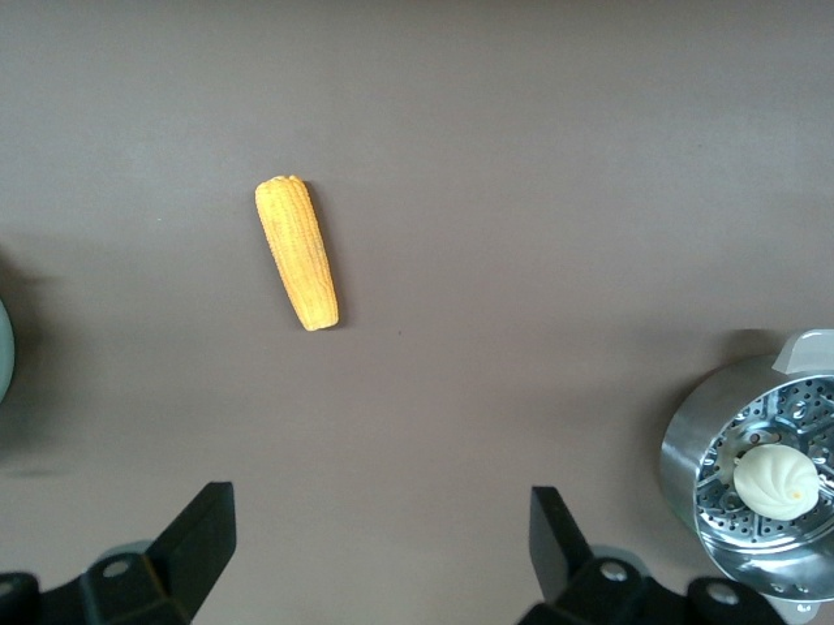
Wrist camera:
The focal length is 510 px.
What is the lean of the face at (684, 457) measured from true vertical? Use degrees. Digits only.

1

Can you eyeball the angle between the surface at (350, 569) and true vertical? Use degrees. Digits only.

90

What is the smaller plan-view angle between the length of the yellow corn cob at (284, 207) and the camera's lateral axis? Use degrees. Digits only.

75

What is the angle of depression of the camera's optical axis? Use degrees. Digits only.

80

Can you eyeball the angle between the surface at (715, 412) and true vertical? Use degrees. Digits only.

1

